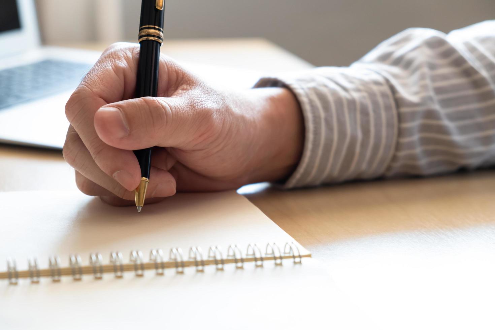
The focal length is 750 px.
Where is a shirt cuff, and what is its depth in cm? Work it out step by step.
Pixel: (341, 124)
Endpoints: (327, 68), (356, 178)
Apparent span = √((356 - 327)² + (178 - 68)²) = 114 px
Actual span ≈ 6.8 cm
Distance = focal length × actual span / apparent span = 750 × 6.8 / 114 = 44.7 cm
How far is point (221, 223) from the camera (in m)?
0.369
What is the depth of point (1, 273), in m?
0.319
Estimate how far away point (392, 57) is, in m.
0.490
